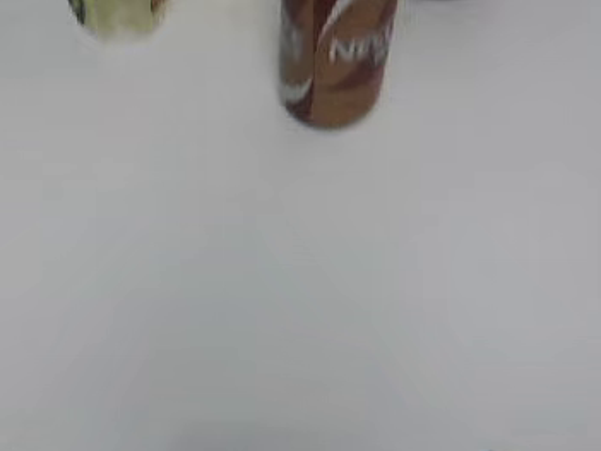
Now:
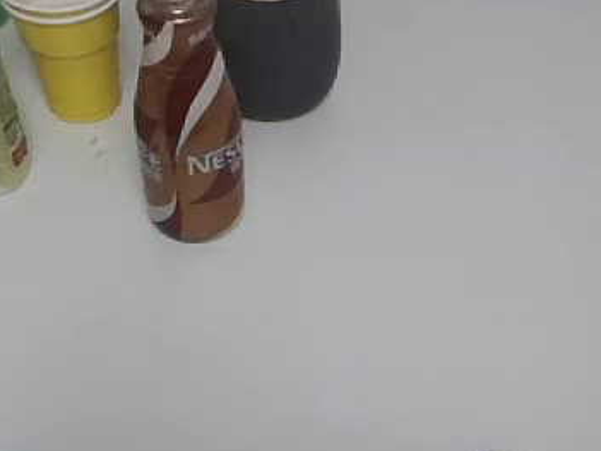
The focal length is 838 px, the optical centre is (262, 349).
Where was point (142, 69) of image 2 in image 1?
out of view
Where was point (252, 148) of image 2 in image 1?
[404, 31]
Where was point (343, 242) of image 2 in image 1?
[476, 153]
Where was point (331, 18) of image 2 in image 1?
out of view
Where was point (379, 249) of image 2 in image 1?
[513, 168]
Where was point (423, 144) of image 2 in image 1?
[589, 53]
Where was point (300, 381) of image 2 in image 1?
[401, 298]
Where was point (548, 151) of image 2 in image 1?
out of view
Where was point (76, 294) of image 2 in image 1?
[193, 163]
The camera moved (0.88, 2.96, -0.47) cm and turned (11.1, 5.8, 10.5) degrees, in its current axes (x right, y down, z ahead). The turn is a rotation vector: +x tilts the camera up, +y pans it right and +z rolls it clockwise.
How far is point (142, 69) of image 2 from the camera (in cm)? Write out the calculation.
Match in image 1: out of view, so can't triangulate
Depth: about 38.3 cm
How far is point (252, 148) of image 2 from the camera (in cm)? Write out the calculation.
Match in image 1: (404, 31)
Lens distortion: small
With the camera's turn undone = (404, 31) rotated by (-11.1, -5.8, -10.5) degrees = (271, 196)
Shift in y = 196 - 148 = 48 px
Pixels from centre = 196 - 349 = -153 px
Depth = (focal length * move down - pixels from centre * move ahead) / shift = (838 * 2.96 - (-153) * (-0.47)) / 48 = (2480.48 - 71.91) / 48 = 2408.57 / 48 = 50.2 cm
